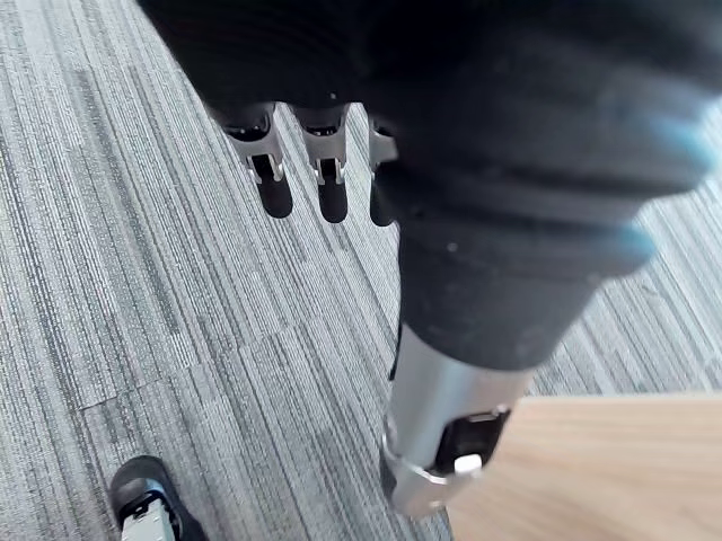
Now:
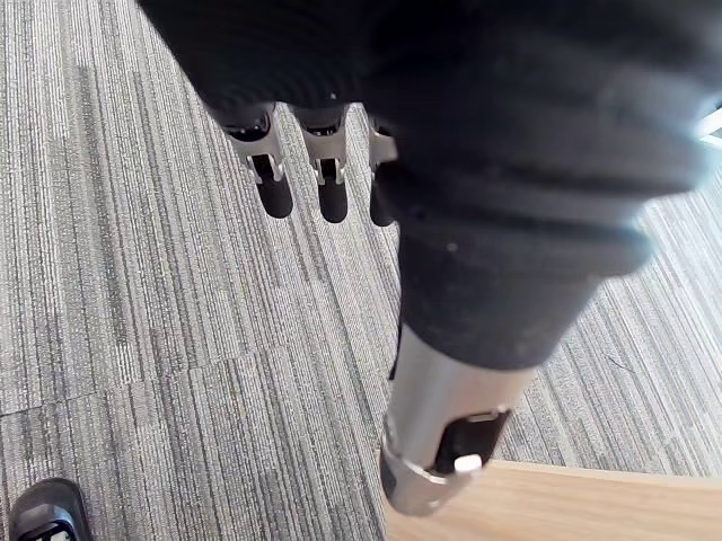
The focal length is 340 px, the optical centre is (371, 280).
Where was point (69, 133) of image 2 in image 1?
[84, 140]
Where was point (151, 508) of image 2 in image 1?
[227, 472]
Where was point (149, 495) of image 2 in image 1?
[223, 461]
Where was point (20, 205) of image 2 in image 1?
[57, 218]
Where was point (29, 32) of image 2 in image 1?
[23, 44]
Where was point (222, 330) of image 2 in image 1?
[261, 309]
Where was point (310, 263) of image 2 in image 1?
[331, 233]
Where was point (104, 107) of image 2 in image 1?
[109, 108]
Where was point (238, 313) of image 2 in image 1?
[272, 291]
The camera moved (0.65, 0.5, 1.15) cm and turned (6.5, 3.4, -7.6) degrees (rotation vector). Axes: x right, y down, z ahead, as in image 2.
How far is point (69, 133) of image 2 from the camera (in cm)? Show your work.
In image 1: (84, 140)
Lens distortion: small
With the camera's turn undone = (84, 140) rotated by (-6.5, -3.4, 7.6) degrees = (81, 140)
Parallax in x = 81 - 69 = 12 px
Pixels from centre = 81 - 371 = -290 px
Depth = (focal length * move right - pixels from centre * move ahead) / parallax = (340 * 0.65 - (-290) * 1.15) / 12 = (221 - (-333.5)) / 12 = 554.5 / 12 = 46.2 cm
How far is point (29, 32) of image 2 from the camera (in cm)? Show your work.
In image 1: (23, 44)
Lens distortion: too large to triangulate
Depth by eye ~ 48.7 cm
